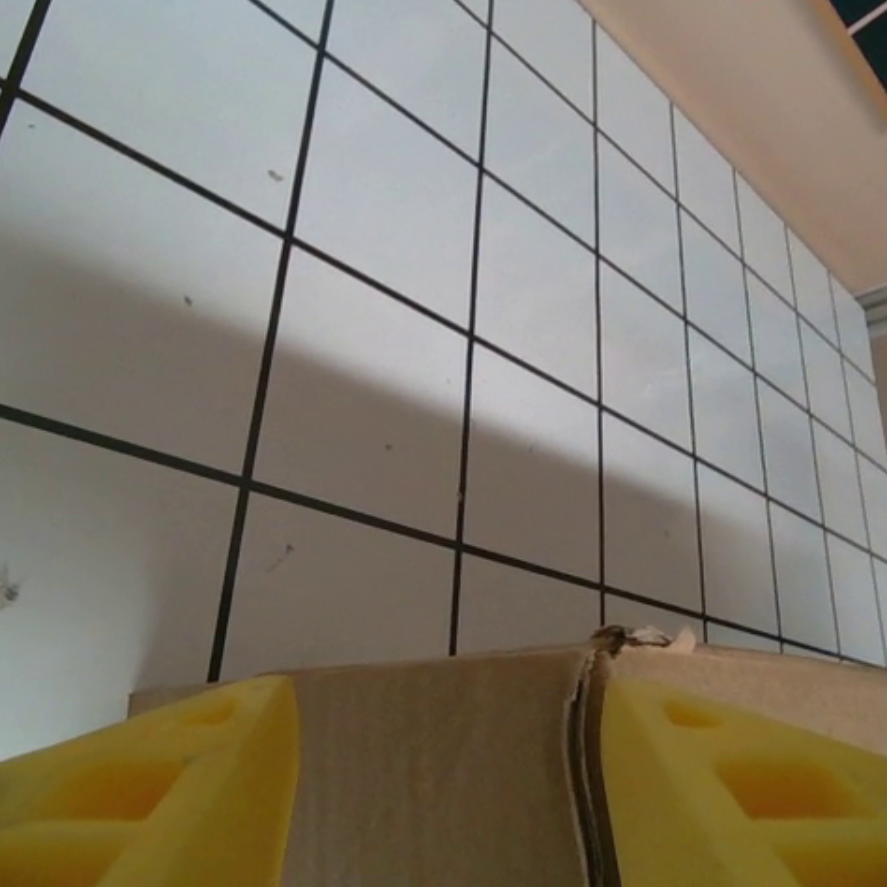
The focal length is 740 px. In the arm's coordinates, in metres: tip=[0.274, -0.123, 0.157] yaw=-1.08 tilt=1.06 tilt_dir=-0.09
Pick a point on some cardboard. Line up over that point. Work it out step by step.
Cardboard: at (451, 768)
Where the gripper would land: (58, 713)
Gap right in the image ≈ 0.015 m
Gap up in the image ≈ -0.008 m
Image right, in the arm's axes = (cos(yaw), sin(yaw)) = (cos(-1.08), sin(-1.08)) = (0.471, -0.882)
Image up, in the arm's axes = (-sin(yaw), cos(yaw)) = (0.882, 0.471)
Move = gap right * image right + gap up * image up = 0.015 * (0.471, -0.882) + (-0.008) * (0.882, 0.471) = (0.000, -0.017) m
New position = tip + move = (0.274, -0.123) + (0.000, -0.017) = (0.274, -0.140) m
Length of the move = sqrt(0.000^2 + (-0.017)^2) = 0.017 m
Lined up to begin with (within 0.02 m)? 0.017 < 0.02, so yes
